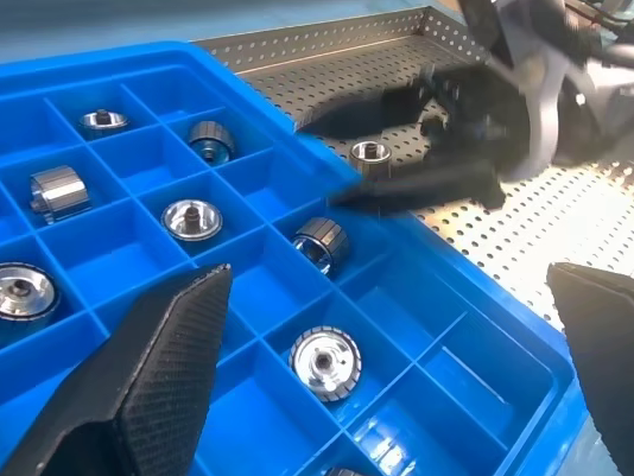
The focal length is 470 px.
(1) How far is the surface at column 490, row 1 from where the picture was taken?
Solution: About 7.4 in
(2) Is the camera more than 9 in away from the surface at column 216, row 277? Yes or no?
Solution: No
(3) I'm trying to figure out how much farther back the surface at column 353, row 84 is than the surface at column 575, row 116. Any idea?
Solution: About 10.7 in
(4) Estimate how far from the lens the surface at column 544, row 404 is.
Solution: About 8.5 in
(5) What's the length of the vector from the surface at column 216, row 277 to the surface at column 51, row 408?
Solution: About 1.6 in
(6) Compute the norm of the vector from the surface at column 5, row 172 to the surface at column 544, row 404.
Solution: About 12.2 in
(7) Could you estimate how much farther the surface at column 5, row 172 is from the camera than the surface at column 51, row 408?
Solution: About 8.1 in
